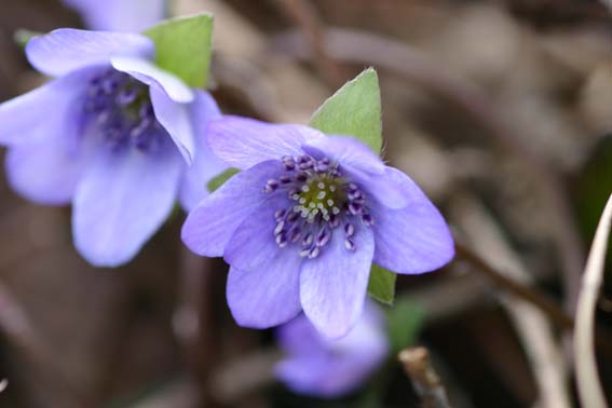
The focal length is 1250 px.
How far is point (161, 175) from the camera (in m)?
0.130
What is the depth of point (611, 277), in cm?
13.9
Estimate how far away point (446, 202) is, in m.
0.176
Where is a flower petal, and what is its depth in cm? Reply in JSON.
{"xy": [83, 49], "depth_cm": 11.8}
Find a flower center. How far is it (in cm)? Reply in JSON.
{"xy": [316, 205], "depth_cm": 12.2}
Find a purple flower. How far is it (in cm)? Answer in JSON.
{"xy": [310, 225], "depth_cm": 12.3}
